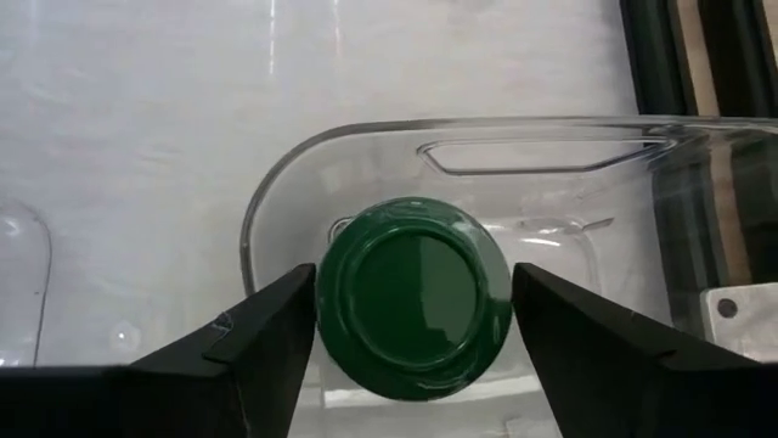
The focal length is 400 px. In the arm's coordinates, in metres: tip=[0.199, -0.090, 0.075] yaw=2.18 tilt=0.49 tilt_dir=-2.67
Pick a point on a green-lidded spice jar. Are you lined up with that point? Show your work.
Green-lidded spice jar: at (411, 315)
Where the gripper would land: (424, 285)
Gap right in the picture ≈ -0.006 m
Gap up in the picture ≈ -0.005 m
Picture right, in the arm's axes = (cos(yaw), sin(yaw)) = (cos(2.18), sin(2.18)) = (-0.572, 0.820)
Picture up, in the arm's axes = (-sin(yaw), cos(yaw)) = (-0.820, -0.572)
Move = gap right · picture right + gap up · picture up = -0.006 · (-0.572, 0.820) + (-0.005) · (-0.820, -0.572) = (0.008, -0.002) m
Goal = tip + move = (0.199, -0.090) + (0.008, -0.002) = (0.207, -0.092) m
Length of the move = √(0.008² + (-0.002)²) = 0.008 m
Lined up (within 0.02 m)? 0.008 < 0.02, so yes
